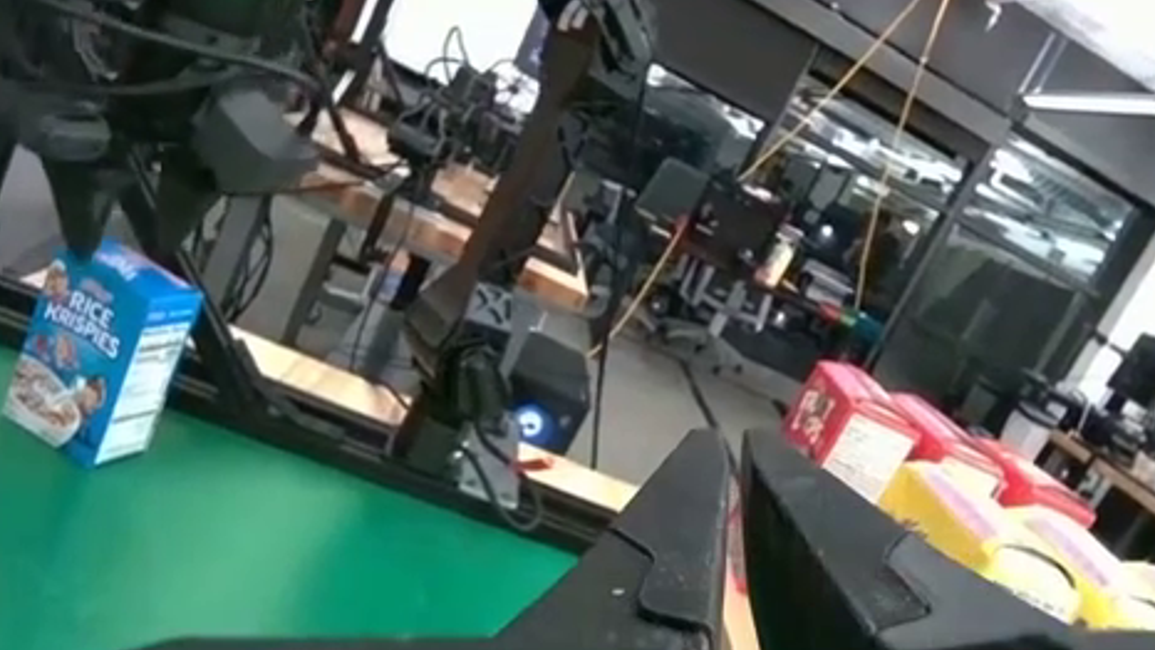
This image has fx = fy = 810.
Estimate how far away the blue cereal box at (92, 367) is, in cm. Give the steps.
Physical size ≈ 13.0 cm
Edges: (62, 448), (136, 253)
Size in pixels = √((136 - 62)² + (448 - 253)²) = 209 px
Depth = focal length · physical size / size in pixels = 810 · 13.0 / 209 = 50.4 cm
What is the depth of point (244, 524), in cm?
51.9
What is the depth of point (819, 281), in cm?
470.8
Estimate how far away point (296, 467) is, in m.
0.603
